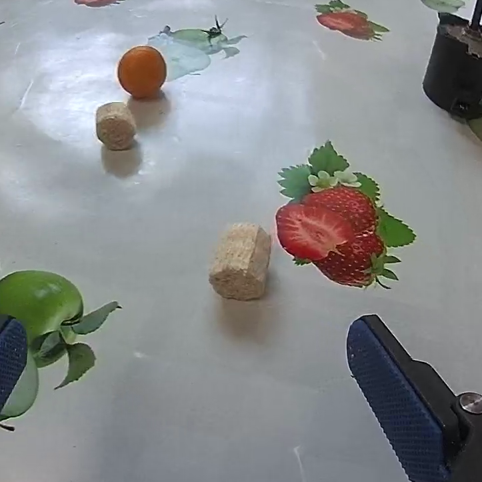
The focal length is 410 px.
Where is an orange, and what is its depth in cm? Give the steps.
Pixel: (141, 69)
Endpoints: (117, 72), (166, 72)
Size in the image = 166 − 117 = 49 px
Real size ≈ 3.3 cm
Depth = focal length × real size / size in the image = 410 × 3.3 / 49 = 27.6 cm
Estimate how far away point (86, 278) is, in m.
0.192
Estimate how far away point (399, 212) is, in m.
0.203
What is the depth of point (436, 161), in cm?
22.4
